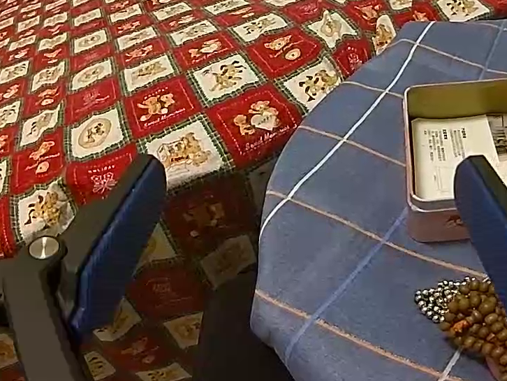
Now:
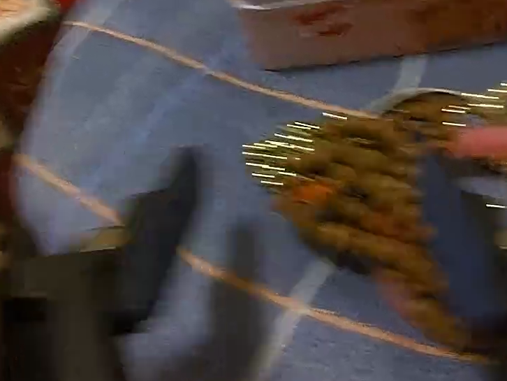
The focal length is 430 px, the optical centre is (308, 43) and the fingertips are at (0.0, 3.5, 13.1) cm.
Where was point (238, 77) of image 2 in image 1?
[403, 247]
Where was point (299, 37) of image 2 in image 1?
[445, 226]
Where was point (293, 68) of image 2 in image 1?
[438, 242]
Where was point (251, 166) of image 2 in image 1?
[419, 306]
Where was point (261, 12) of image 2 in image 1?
[425, 213]
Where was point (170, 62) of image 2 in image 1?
[357, 234]
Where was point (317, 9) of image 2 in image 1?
[460, 212]
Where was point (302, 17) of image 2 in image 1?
[450, 217]
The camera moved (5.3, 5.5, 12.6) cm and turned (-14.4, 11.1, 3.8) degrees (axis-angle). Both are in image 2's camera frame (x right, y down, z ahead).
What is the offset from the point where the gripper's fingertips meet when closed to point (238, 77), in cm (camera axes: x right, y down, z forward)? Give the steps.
Same point in image 1: (403, 247)
Lens distortion: too large to triangulate
Depth ≈ 20.7 cm
Right of the camera = (x - centre x) * depth / focal length = (238 - 308) * 20.7 / 430 = -3.4 cm
Down from the camera = (y - centre y) * depth / focal length = (77 - 43) * 20.7 / 430 = 1.6 cm
From the fingertips = (right, down, depth) - fingertips = (-3.4, 1.6, 20.7) - (0.0, 3.5, 13.1) = (-3.4, -1.9, 7.6) cm
Would closing now pinch that exact spot? no
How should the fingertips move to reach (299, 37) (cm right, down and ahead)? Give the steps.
Same point in image 1: (445, 226)
Lens distortion: too large to triangulate
Depth ≈ 19.9 cm
Right of the camera = (x - centre x) * depth / focal length = (299 - 308) * 19.9 / 430 = -0.4 cm
Down from the camera = (y - centre y) * depth / focal length = (37 - 43) * 19.9 / 430 = -0.3 cm
From the fingertips = (right, down, depth) - fingertips = (-0.4, -0.3, 19.9) - (0.0, 3.5, 13.1) = (-0.4, -3.8, 6.8) cm
Would closing now pinch that exact spot? no
